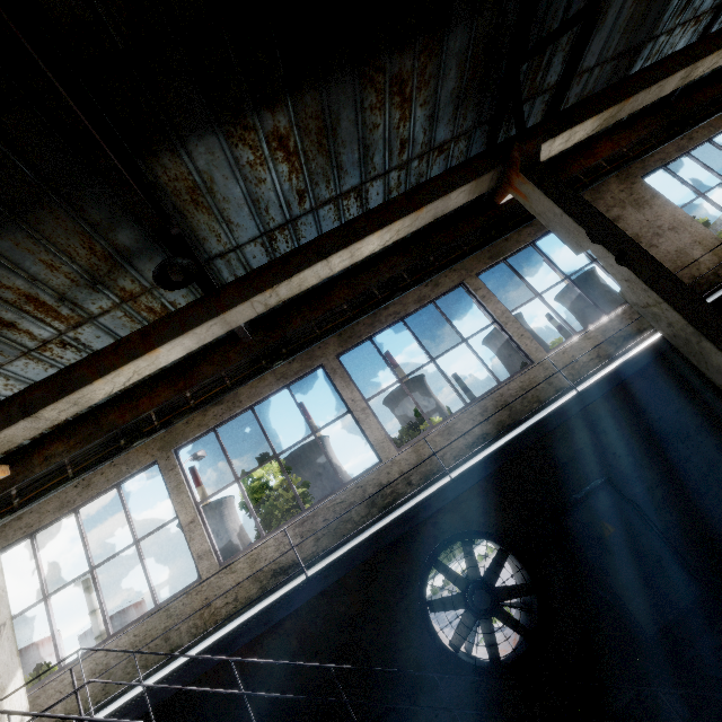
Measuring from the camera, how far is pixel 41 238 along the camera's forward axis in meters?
4.97

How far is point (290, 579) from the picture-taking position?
22.3 feet

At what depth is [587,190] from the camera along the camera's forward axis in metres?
9.90

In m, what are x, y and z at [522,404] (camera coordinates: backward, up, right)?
(-7.80, -0.94, 3.50)

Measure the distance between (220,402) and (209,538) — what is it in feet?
9.15

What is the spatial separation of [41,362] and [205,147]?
4.94 meters

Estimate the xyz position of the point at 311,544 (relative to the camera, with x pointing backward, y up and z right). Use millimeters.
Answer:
(-6992, -3551, -951)

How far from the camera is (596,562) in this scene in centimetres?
619

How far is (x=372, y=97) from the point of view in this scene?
19.5ft

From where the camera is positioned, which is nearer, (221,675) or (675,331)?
(675,331)

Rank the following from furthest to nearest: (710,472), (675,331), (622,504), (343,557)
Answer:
(710,472) → (622,504) → (675,331) → (343,557)

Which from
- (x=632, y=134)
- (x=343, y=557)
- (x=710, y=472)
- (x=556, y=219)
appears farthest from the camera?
(x=632, y=134)

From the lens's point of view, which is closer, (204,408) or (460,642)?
(460,642)

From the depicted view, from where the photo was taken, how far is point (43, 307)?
577 cm

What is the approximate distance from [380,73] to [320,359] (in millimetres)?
5409

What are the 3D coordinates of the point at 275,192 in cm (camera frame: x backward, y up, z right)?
(-638, 298, -151)

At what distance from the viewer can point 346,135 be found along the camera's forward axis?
626 cm

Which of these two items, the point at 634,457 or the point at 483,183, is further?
the point at 634,457

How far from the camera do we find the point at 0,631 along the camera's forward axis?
432cm

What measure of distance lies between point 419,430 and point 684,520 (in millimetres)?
16363

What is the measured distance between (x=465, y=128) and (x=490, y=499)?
7.67m

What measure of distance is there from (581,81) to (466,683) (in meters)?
12.7

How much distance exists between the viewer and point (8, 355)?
6105 mm
